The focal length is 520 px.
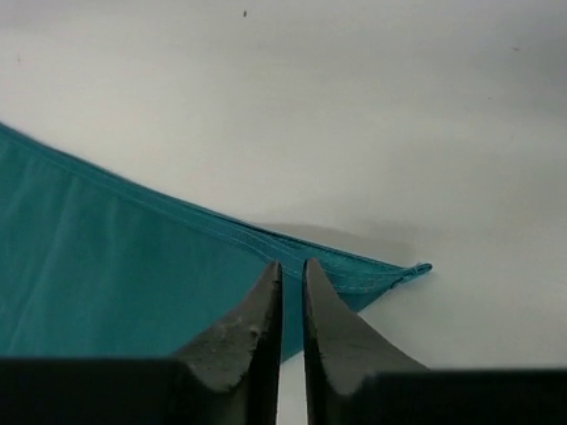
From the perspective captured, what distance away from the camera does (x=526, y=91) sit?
16.9 centimetres

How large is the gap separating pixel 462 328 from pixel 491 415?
0.14m

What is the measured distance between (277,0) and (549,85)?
0.442 feet

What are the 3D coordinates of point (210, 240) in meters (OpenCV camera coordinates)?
(-0.032, 0.013, 0.230)

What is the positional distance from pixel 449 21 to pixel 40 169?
26.1 cm

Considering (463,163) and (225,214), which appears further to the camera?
(225,214)

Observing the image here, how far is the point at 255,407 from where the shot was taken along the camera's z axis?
82 millimetres

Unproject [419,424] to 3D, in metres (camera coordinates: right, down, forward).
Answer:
(0.009, 0.014, 0.033)

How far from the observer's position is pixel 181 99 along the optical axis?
26.8 centimetres

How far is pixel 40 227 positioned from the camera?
312 millimetres

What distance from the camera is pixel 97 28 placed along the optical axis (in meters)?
0.33

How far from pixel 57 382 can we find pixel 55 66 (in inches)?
14.36

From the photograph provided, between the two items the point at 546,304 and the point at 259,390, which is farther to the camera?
the point at 546,304

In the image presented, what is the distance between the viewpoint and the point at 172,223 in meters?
0.25

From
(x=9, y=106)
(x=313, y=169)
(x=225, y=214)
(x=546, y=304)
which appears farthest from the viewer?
(x=9, y=106)

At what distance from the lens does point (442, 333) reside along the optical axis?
16.7 cm

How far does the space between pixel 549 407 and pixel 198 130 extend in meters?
0.23

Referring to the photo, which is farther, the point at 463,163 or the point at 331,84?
the point at 331,84

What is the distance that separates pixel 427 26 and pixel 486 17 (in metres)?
0.02

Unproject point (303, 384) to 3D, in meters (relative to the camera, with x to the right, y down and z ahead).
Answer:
(0.008, 0.064, 0.191)

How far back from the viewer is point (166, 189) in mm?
258

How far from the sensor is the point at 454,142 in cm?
17.9

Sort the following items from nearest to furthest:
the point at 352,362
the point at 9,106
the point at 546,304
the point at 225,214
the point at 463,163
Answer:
the point at 352,362
the point at 546,304
the point at 463,163
the point at 225,214
the point at 9,106
